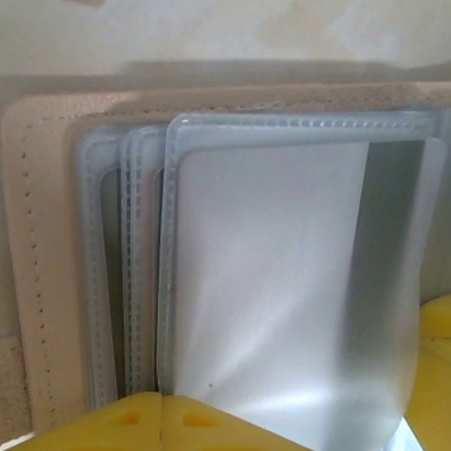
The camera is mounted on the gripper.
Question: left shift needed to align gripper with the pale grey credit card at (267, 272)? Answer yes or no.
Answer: no

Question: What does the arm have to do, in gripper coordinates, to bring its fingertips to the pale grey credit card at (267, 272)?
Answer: 0.8 inches right; 1.0 inches up; 0.5 inches forward

